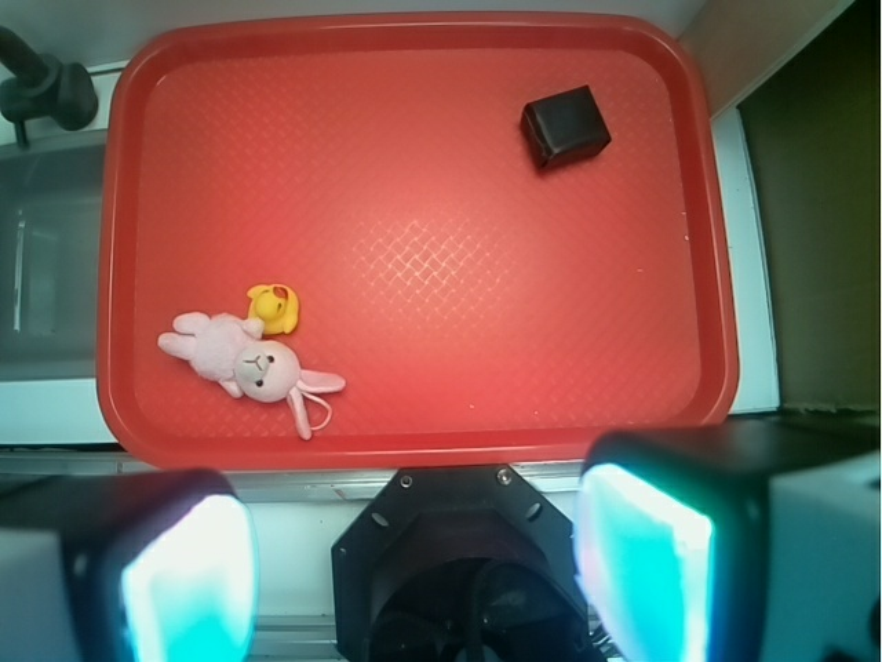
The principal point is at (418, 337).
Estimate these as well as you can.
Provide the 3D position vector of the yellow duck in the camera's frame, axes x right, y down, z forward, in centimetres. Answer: (-8.6, -1.8, 27.2)
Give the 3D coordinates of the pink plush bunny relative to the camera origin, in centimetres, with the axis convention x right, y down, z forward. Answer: (-10.0, 1.5, 26.2)
